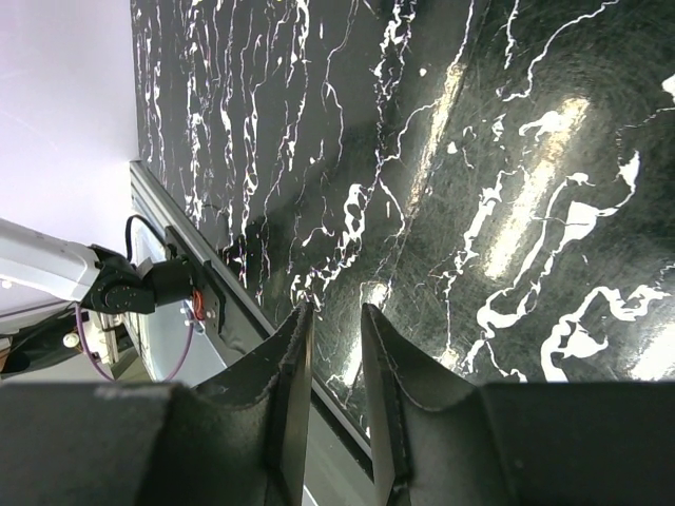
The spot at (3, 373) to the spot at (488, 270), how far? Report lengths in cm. 149.1 cm
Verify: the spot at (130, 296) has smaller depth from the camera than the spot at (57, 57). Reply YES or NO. YES
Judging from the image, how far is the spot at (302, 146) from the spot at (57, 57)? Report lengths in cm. 52.0 cm
